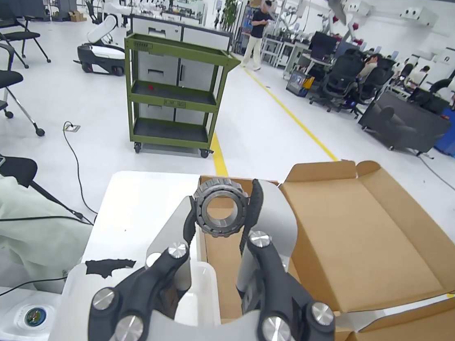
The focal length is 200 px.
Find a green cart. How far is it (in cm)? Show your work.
Location: (157, 72)
Opposite edges: (127, 91), (219, 105)
Span in pixels = √((219 − 127)² + (105 − 91)²) = 93 px
Real span ≈ 66.2 cm
Distance from the camera = focal length × real span ÷ span in pixels = 200 × 66.2 ÷ 93 = 142.4 cm
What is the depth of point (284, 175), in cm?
174.6
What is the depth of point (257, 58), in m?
4.419
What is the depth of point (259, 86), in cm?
364.9
